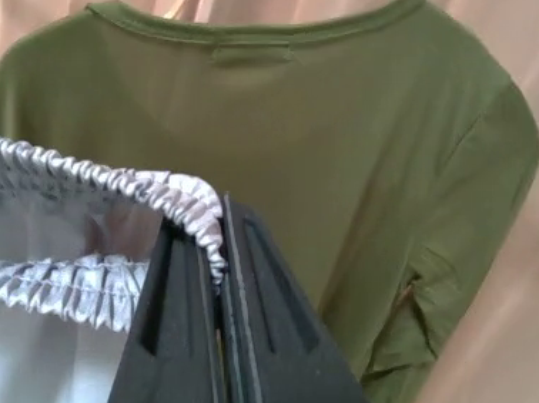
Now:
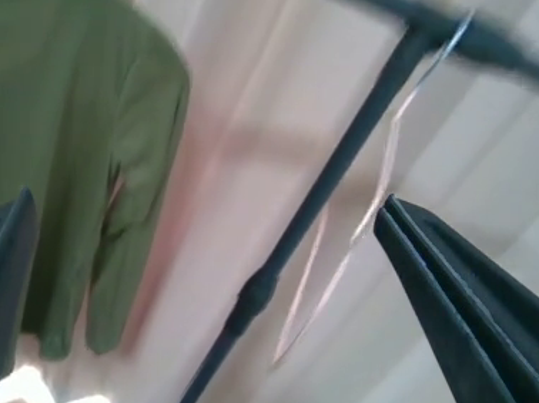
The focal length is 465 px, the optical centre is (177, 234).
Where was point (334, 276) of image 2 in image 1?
out of view
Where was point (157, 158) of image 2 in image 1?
[472, 271]
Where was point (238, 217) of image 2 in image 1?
out of view
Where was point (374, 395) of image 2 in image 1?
out of view
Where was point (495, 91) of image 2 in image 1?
out of view
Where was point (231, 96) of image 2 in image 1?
out of view
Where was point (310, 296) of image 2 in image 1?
out of view
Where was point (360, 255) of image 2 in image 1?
out of view
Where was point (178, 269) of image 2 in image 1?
out of view
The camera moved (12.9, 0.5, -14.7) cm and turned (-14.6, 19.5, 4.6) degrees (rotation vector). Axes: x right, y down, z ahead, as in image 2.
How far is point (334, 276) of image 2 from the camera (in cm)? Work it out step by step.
In image 1: out of view, so can't triangulate
Estimated depth ~ 80.3 cm
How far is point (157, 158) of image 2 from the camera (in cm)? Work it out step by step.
In image 1: (472, 271)
Lens distortion: small
With the camera's turn undone = (472, 271) rotated by (14.6, -19.5, -4.6) degrees = (283, 138)
Parallax in x = 283 - 157 = 126 px
Pixels from centre = 283 - 177 = 106 px
Depth = (focal length * move right - pixels from centre * move ahead) / parallax = (465 * 12.9 - 106 * (-14.7)) / 126 = (5998.5 - (-1558.2)) / 126 = 7556.7 / 126 = 60.0 cm
